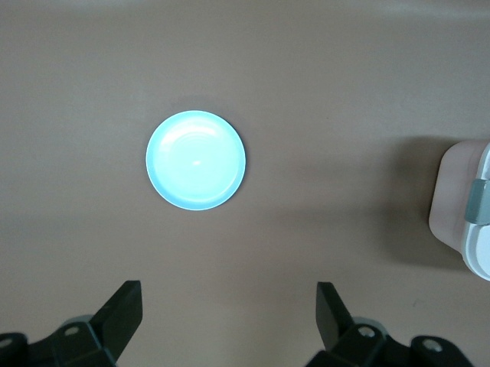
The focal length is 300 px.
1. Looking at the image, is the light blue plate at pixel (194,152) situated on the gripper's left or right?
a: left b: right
a
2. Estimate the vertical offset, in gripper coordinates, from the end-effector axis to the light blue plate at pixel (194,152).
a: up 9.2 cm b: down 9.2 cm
a
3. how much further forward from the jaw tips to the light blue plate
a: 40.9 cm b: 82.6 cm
a
